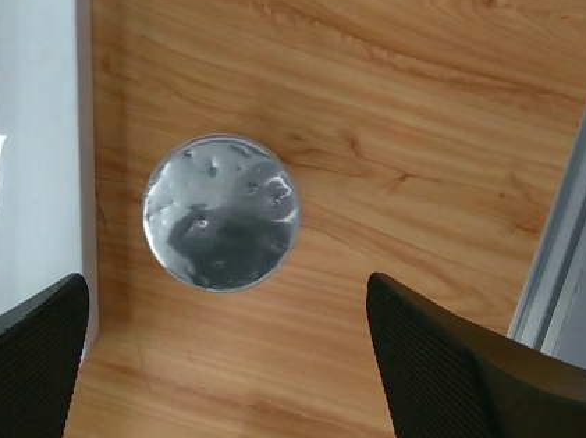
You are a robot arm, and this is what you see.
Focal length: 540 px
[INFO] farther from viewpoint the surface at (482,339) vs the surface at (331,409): the surface at (331,409)
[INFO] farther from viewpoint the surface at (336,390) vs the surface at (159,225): the surface at (336,390)
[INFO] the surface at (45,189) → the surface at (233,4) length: 0.162 metres
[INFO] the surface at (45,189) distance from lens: 0.317 metres
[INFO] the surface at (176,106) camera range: 0.327 metres
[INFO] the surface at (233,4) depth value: 0.326 metres
